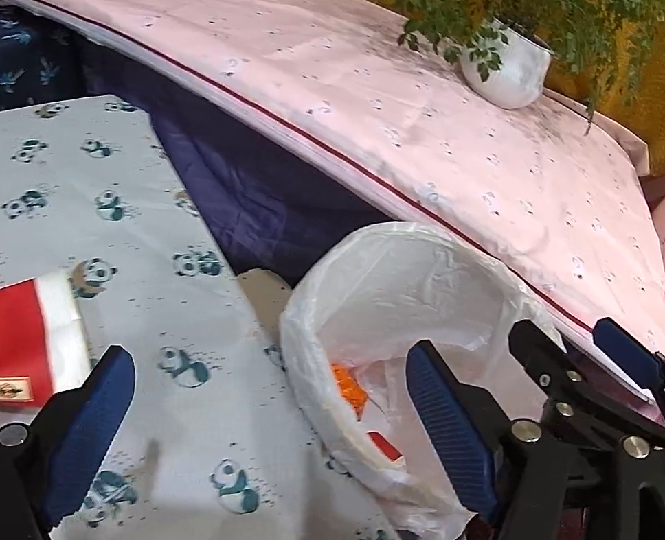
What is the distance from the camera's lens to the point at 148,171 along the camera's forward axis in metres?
0.34

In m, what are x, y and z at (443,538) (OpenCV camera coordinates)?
(0.097, 0.217, 0.284)

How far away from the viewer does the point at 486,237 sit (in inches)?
15.30

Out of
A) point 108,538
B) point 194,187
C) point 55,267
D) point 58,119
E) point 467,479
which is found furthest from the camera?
point 194,187

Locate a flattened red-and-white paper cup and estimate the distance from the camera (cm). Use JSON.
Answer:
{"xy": [19, 343], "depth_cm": 17.7}

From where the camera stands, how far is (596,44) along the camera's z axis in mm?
486

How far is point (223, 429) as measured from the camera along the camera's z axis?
0.23m

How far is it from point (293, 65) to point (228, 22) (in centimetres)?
15.8

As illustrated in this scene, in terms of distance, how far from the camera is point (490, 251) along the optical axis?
391 millimetres

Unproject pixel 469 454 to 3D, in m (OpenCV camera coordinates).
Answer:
(0.031, 0.041, 0.084)

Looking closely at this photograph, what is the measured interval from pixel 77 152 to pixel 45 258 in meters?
0.13

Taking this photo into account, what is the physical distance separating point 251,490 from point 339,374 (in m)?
0.32

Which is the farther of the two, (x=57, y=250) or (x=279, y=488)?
(x=57, y=250)

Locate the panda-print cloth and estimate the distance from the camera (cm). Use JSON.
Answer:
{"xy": [5, 199], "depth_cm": 26.0}

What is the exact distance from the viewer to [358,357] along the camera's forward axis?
50.9 cm

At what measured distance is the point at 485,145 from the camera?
52.8 cm

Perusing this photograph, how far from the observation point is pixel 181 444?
0.698ft

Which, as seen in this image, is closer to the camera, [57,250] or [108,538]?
[108,538]

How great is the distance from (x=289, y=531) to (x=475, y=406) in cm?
16.8
